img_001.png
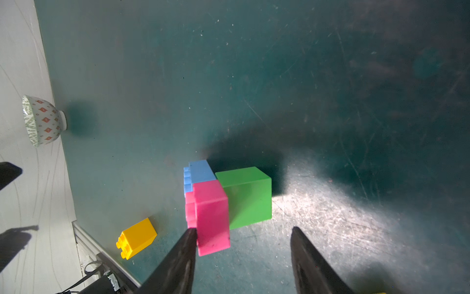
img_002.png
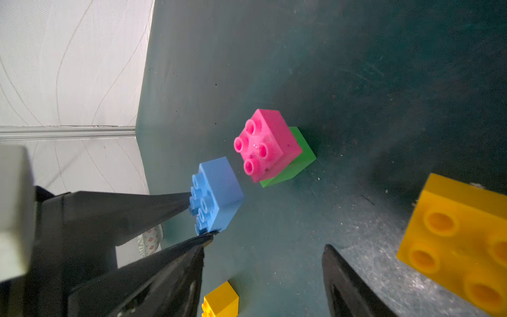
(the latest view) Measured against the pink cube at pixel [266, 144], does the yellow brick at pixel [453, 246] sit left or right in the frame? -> right
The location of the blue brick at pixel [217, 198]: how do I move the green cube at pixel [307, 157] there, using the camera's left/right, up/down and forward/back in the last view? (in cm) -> left by 6.5 cm / down by 2.6 cm / back by 1.7 cm
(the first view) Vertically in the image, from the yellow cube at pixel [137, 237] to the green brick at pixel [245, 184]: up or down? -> up
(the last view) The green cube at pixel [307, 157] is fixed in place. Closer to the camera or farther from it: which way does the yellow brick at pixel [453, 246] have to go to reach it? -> farther
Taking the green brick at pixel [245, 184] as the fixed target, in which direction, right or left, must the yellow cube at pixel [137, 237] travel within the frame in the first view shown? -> right
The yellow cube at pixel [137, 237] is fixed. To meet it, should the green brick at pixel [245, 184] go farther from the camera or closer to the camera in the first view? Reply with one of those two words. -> farther
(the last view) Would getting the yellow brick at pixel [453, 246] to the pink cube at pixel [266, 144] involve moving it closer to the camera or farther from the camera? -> farther
